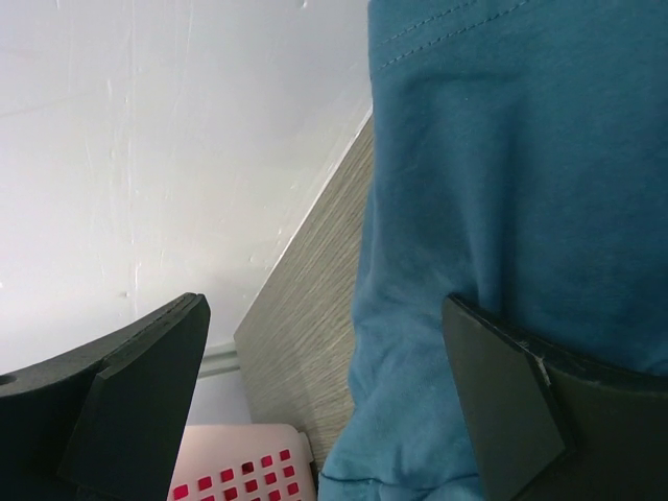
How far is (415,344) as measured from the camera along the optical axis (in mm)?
156

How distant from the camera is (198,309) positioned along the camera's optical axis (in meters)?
0.137

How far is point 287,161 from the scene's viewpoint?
20.8 centimetres

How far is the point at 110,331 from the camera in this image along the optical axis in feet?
1.145

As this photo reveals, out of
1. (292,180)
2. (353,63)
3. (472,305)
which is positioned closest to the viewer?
(472,305)

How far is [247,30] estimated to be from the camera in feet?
0.450

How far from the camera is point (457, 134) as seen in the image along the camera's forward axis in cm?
12.6

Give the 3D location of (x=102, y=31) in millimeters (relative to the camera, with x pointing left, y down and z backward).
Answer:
(71, -67, -123)

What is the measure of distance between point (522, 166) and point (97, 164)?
0.538ft

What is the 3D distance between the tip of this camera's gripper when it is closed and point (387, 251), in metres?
0.030

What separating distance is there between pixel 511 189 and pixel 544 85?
0.094 feet

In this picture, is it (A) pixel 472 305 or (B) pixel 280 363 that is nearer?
(A) pixel 472 305

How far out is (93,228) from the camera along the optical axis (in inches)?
8.32

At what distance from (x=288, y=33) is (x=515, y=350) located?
125 millimetres

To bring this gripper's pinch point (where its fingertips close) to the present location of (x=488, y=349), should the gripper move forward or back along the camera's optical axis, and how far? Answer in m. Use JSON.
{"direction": "back", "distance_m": 0.041}

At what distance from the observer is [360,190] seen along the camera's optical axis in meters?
0.204

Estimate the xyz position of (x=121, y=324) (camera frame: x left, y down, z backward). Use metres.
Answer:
(0.179, 0.060, -0.342)

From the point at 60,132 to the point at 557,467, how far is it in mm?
184

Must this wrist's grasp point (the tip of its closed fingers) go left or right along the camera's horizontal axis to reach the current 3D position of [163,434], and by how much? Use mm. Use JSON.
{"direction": "left", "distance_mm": 43}

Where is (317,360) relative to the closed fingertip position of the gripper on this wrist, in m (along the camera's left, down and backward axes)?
(0.008, 0.052, -0.119)

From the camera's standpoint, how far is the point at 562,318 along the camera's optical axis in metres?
0.113

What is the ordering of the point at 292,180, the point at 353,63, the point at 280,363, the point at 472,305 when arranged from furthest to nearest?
the point at 280,363 > the point at 292,180 > the point at 353,63 > the point at 472,305

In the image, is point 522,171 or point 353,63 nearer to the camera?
point 522,171

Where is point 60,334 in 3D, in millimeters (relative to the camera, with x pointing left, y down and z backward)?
(221, 66, -325)

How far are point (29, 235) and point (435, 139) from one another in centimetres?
19.9

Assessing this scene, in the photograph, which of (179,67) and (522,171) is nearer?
(522,171)

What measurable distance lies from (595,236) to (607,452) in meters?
0.059
